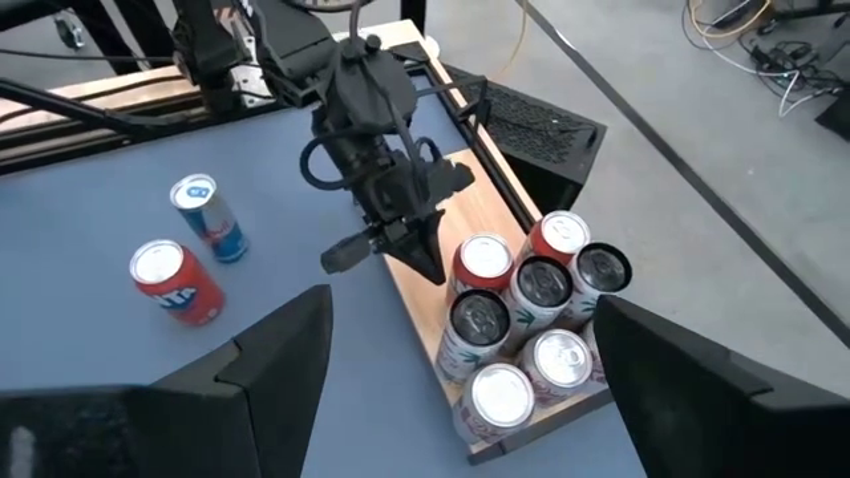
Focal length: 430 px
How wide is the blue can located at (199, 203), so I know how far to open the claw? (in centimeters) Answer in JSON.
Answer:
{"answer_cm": 5.1}
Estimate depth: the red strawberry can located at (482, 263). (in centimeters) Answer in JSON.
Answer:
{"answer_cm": 42.7}
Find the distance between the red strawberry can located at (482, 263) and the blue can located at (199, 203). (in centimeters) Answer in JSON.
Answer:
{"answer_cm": 33.6}
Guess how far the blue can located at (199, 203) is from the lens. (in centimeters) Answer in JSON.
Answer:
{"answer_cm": 50.3}
